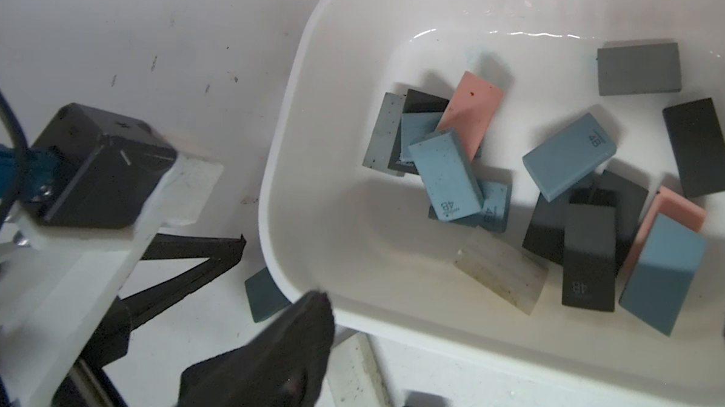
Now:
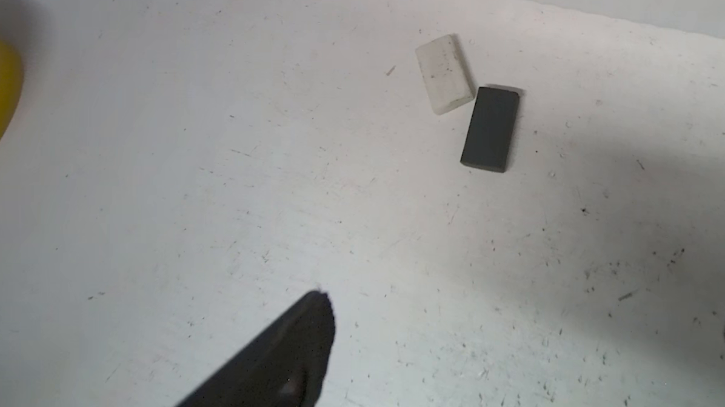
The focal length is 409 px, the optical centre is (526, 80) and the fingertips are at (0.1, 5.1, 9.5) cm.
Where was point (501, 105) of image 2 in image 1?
out of view
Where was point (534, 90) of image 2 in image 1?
[461, 399]
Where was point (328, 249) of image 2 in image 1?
out of view
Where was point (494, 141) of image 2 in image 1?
out of view
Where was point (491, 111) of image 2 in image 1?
out of view
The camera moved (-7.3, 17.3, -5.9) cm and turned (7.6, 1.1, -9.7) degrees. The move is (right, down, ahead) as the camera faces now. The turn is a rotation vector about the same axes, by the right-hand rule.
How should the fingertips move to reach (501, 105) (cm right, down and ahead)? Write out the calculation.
In image 1: out of view, so can't triangulate
Depth by eye ≈ 24.1 cm
Right of the camera = (x - centre x) · depth / focal length = (501 - 526) · 24.1 / 409 = -1.5 cm
Down from the camera = (y - centre y) · depth / focal length = (105 - 80) · 24.1 / 409 = 1.5 cm
From the fingertips = (right, down, depth) - fingertips = (-1.5, 1.5, 24.1) - (0.1, 5.1, 9.5) = (-1.6, -3.6, 14.6) cm
Would the fingertips close on that exact spot? no
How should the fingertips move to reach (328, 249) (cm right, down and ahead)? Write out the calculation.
In image 1: out of view, so can't triangulate
Depth by eye ≈ 23.3 cm
Right of the camera ≈ -11.3 cm
Down from the camera ≈ 9.0 cm
From the fingertips = (right, down, depth) - fingertips = (-11.3, 9.0, 23.3) - (0.1, 5.1, 9.5) = (-11.4, 3.9, 13.8) cm
Would the fingertips close on that exact spot? no
